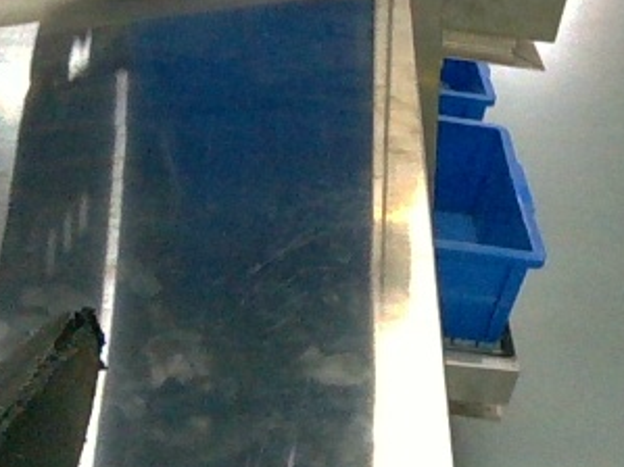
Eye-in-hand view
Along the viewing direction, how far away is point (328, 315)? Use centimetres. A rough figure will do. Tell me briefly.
Around 41 centimeters.

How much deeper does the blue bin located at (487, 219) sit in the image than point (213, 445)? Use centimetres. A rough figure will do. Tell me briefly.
Approximately 96 centimeters.

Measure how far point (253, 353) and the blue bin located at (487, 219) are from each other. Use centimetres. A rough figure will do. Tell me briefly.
Straight line: 97 centimeters.

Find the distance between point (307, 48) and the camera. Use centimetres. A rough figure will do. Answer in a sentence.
Its depth is about 66 centimeters.

